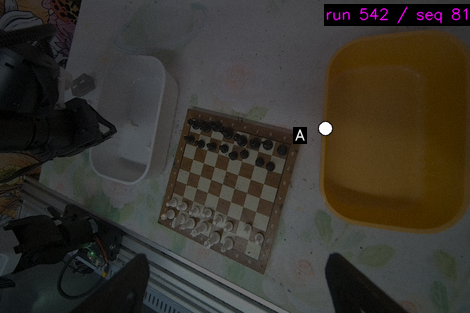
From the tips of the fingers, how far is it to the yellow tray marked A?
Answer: 231 millimeters.
